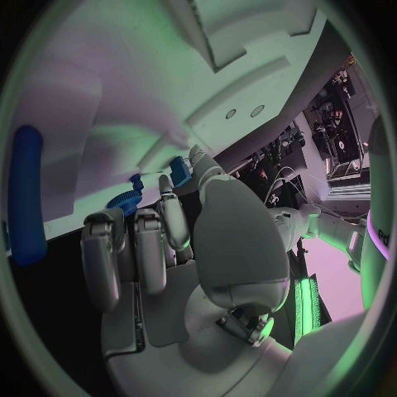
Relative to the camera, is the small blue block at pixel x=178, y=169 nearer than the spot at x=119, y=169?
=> no
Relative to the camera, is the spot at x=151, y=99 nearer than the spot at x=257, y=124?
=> yes
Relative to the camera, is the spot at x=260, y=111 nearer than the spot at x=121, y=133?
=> no
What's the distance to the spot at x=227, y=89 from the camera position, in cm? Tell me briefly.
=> Approximately 7.6 centimetres.
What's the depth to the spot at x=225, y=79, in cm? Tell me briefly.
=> The camera is 6.6 centimetres from the spot at x=225, y=79.
